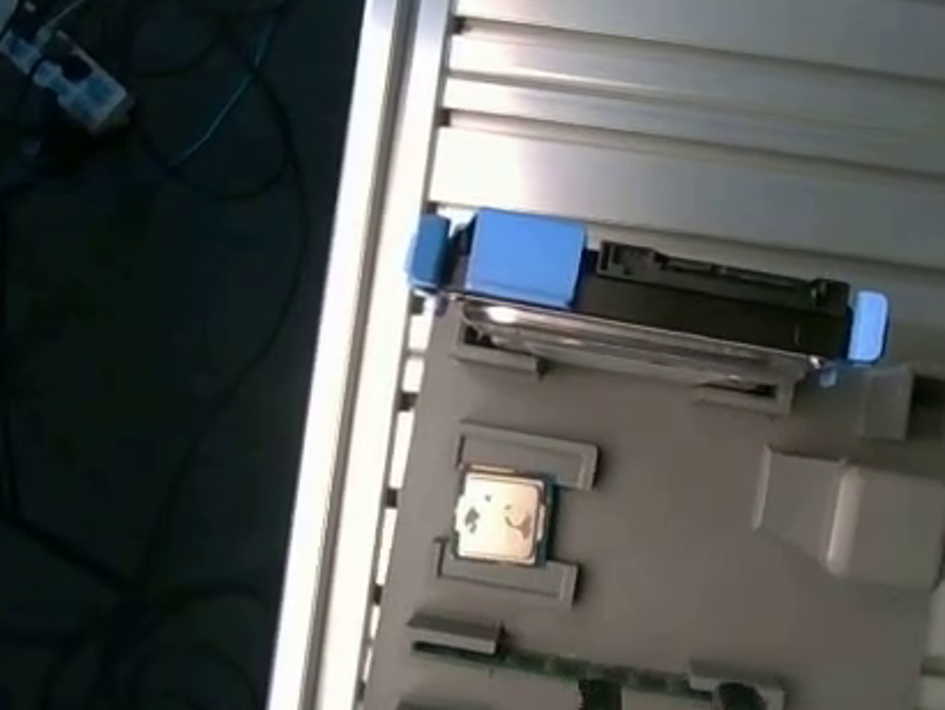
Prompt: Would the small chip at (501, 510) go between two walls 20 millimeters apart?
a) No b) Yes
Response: a

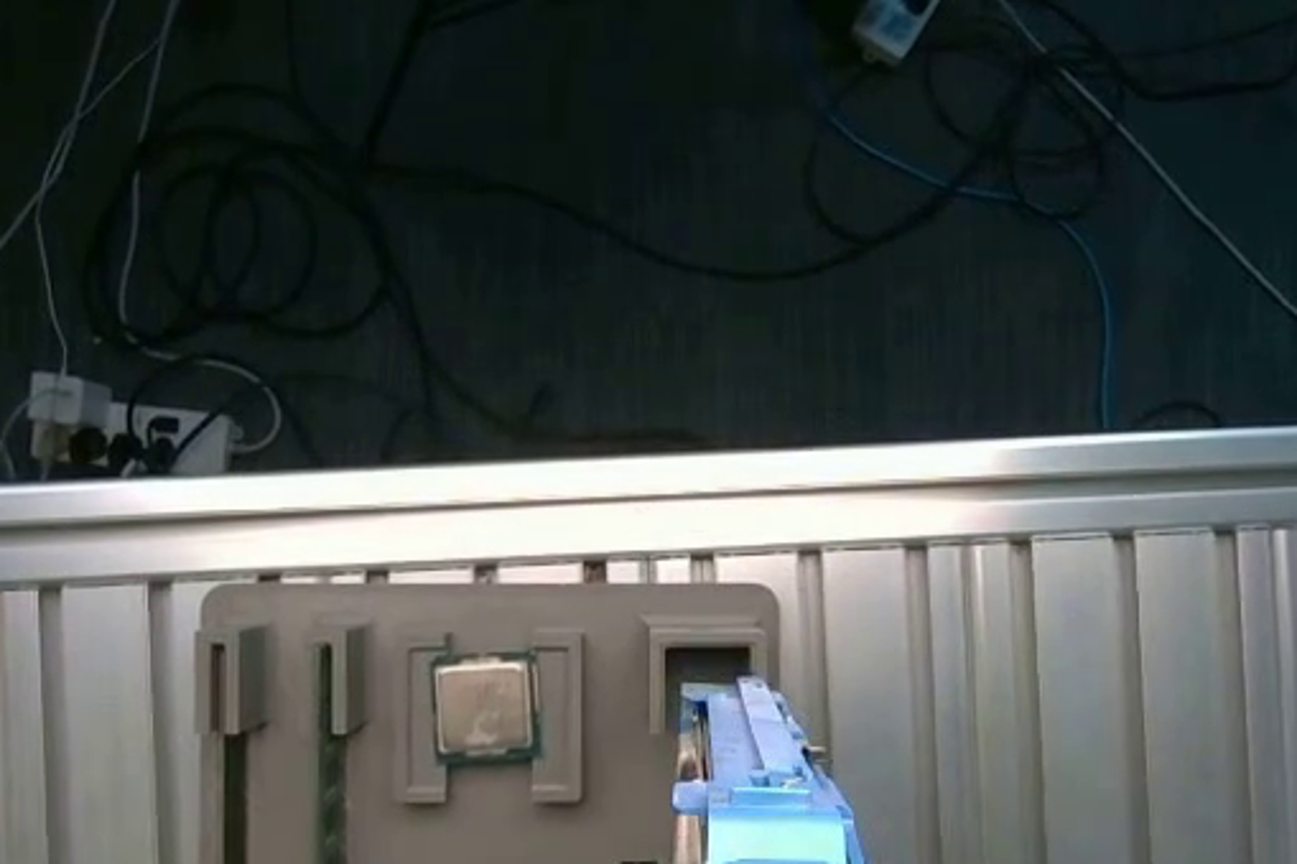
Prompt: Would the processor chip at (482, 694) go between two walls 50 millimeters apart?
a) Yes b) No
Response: a

